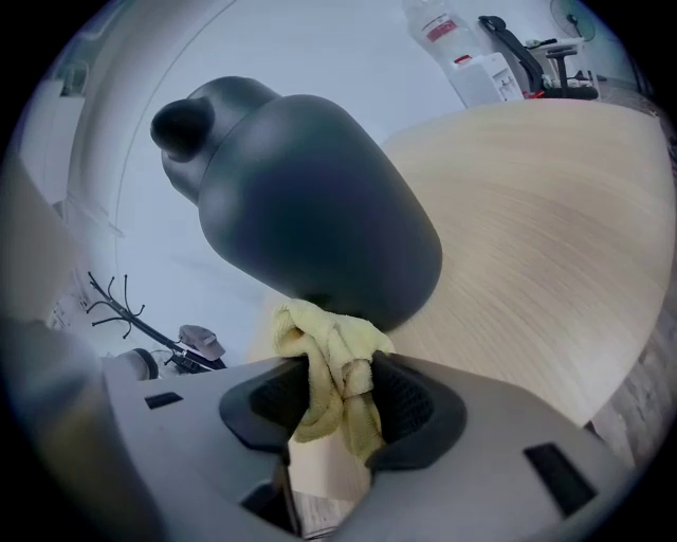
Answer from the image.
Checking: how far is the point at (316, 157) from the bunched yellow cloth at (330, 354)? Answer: 10.7 cm
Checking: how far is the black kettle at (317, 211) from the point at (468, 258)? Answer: 13.1 cm
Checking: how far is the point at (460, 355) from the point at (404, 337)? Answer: 4.9 cm
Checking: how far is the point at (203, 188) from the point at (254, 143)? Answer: 4.0 cm
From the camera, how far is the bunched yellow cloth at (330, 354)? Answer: 9.5 cm
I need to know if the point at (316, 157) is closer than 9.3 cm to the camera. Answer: yes
